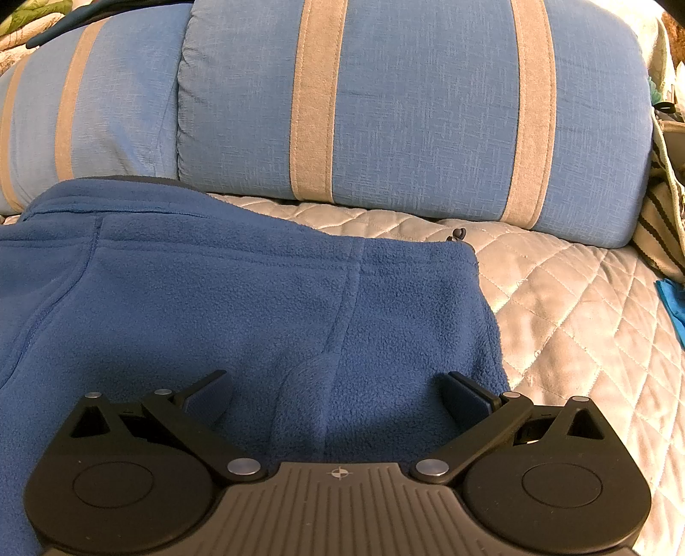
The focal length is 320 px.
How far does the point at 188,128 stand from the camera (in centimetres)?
30.6

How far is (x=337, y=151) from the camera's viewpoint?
295mm

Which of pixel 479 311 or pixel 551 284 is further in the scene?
pixel 551 284

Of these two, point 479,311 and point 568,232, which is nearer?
point 479,311

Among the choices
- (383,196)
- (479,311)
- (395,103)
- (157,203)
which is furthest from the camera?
(383,196)

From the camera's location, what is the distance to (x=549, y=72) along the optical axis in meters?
0.202

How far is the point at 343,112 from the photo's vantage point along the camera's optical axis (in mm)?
271

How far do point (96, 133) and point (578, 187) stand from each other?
554mm

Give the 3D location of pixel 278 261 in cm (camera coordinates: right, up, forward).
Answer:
(-3.5, 2.2, 18.1)

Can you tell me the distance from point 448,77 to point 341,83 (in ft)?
0.338

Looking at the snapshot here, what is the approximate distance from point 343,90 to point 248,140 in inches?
4.50

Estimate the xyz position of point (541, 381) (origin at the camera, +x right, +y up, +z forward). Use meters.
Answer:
(0.126, -0.051, 0.167)

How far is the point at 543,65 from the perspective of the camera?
0.201 meters

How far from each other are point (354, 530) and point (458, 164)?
30.7 cm

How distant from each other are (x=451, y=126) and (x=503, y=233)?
0.112 m

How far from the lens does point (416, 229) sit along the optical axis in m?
0.285

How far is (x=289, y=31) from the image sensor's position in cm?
23.5

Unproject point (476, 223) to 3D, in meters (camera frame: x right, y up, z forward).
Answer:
(0.134, 0.075, 0.286)

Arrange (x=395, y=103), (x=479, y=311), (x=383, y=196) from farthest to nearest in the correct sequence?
(x=383, y=196), (x=395, y=103), (x=479, y=311)

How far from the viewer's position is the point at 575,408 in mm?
72

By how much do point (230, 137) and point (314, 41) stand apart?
13.9 cm

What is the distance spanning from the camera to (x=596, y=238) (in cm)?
28.1

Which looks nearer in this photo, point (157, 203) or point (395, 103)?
point (157, 203)
